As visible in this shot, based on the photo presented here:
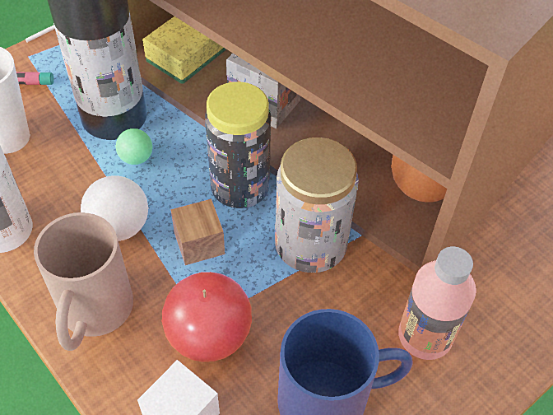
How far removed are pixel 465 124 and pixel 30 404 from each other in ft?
4.11

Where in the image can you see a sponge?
(179, 49)

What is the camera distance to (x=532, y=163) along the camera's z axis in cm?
87.6

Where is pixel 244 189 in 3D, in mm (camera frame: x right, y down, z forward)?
(-33, -18, 796)

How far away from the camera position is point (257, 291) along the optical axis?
2.526 ft

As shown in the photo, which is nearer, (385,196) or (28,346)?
(385,196)

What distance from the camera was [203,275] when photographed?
0.70 m

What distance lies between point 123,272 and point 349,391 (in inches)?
9.28

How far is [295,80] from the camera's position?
0.72 meters

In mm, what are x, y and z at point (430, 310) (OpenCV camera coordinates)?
(134, 89, 658)

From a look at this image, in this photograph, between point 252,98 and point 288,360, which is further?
point 252,98

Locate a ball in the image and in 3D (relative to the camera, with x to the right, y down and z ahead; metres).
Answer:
(117, 204), at (-0.156, -0.003, 0.753)

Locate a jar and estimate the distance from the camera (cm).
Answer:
(239, 144), 73.6 cm

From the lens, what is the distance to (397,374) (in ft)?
2.21

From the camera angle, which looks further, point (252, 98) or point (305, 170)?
point (252, 98)

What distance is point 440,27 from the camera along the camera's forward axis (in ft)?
1.81

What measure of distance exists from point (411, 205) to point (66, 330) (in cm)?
37.8

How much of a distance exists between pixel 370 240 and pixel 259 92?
197mm

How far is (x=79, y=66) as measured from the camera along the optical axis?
31.13 inches

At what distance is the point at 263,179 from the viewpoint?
802 millimetres
